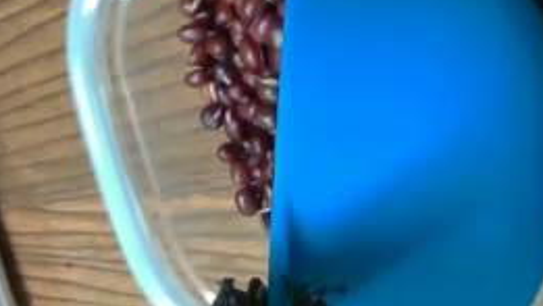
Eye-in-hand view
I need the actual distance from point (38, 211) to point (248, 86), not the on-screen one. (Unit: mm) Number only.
166

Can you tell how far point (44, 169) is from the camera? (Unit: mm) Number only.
291

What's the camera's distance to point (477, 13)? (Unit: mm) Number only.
113

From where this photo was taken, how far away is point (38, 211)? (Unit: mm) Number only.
303

